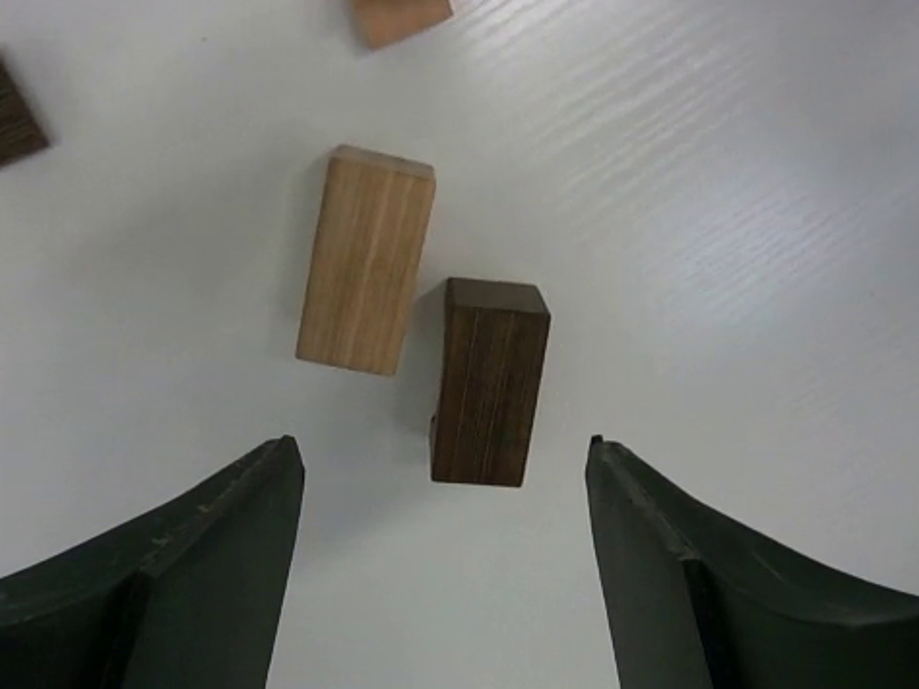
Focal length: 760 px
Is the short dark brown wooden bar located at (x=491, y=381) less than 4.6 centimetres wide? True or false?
True
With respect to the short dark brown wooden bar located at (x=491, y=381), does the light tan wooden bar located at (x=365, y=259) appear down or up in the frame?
up
